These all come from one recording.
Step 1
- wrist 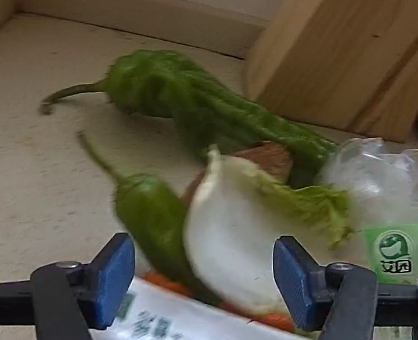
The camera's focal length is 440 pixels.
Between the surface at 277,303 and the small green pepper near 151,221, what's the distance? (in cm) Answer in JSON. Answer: {"result_cm": 7}
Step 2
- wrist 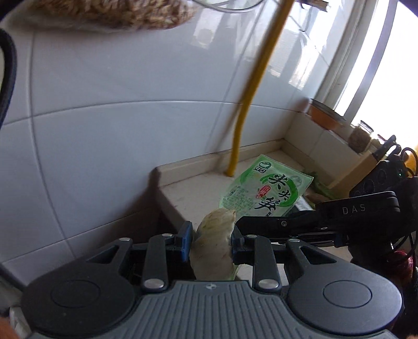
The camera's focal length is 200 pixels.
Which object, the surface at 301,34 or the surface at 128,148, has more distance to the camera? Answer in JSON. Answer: {"result": "surface at 301,34"}
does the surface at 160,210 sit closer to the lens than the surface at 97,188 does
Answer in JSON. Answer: {"result": false}
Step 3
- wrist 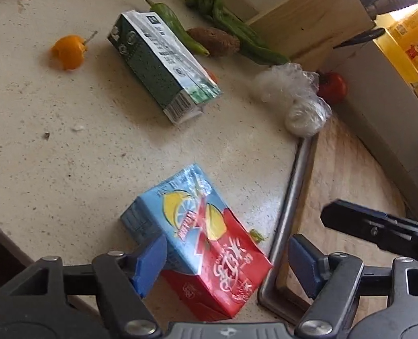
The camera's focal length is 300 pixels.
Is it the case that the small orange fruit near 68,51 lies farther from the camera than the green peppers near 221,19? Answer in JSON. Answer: {"result": false}
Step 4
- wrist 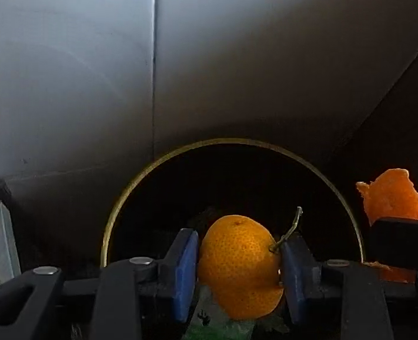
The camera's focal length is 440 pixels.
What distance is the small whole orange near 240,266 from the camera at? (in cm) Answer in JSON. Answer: {"result_cm": 14}
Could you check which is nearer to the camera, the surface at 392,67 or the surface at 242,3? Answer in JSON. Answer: {"result": "surface at 242,3"}
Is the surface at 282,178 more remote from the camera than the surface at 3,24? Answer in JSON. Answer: {"result": true}
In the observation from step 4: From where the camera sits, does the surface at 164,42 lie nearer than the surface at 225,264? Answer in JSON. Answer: {"result": false}
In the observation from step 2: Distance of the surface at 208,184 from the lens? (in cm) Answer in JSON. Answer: {"result_cm": 43}
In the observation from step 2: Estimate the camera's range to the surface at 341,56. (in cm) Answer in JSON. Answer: {"result_cm": 56}
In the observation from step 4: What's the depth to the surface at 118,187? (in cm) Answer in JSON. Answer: {"result_cm": 48}
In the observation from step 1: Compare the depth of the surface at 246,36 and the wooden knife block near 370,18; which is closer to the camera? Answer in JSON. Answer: {"result": "wooden knife block near 370,18"}
